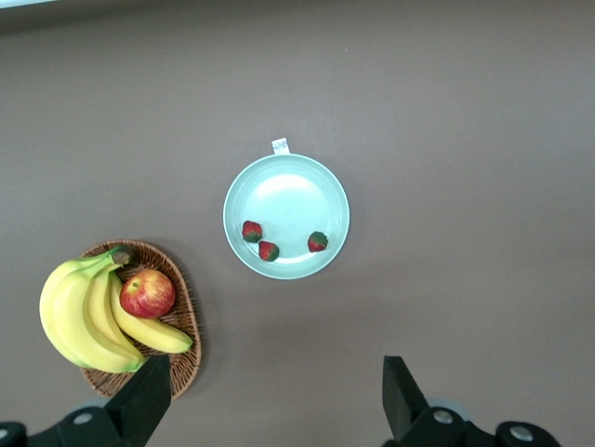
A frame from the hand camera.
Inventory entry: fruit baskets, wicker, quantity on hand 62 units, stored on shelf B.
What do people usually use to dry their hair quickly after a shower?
A hair dryer
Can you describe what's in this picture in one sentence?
A grey surface holds a wicker basket with bananas and a red apple, and a mint-green plate with three strawberries, while black robot parts show along the bottom edge.
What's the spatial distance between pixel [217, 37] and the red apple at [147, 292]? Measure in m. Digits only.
0.409
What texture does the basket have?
The basket has a woven wicker texture.
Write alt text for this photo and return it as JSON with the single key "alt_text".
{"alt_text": "A basket of bananas and an apple beside a pale green plate with strawberries on a grey surface, with black gripper parts at the bottom edge."}
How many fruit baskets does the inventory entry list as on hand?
62 units
